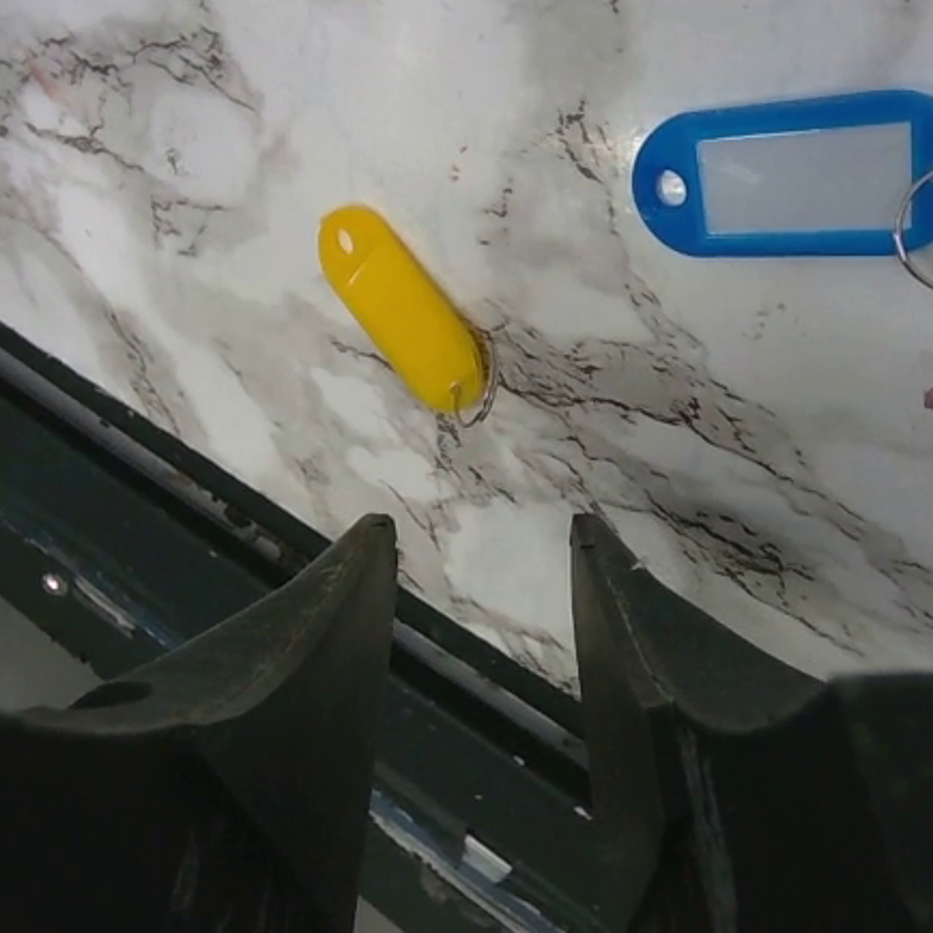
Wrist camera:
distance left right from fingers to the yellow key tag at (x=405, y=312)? 1.6 cm to the left.
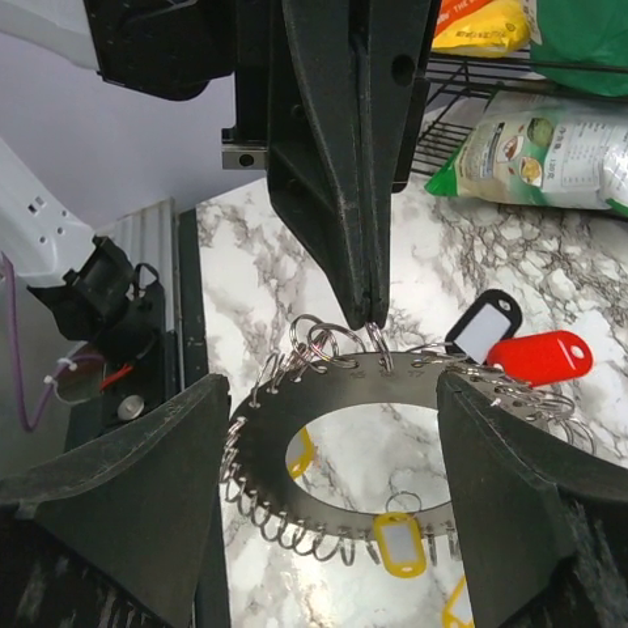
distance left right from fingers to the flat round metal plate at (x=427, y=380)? 3.2 cm to the right.
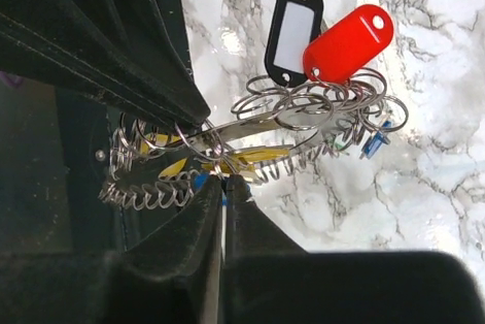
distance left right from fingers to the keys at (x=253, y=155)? 1.1 cm to the right.
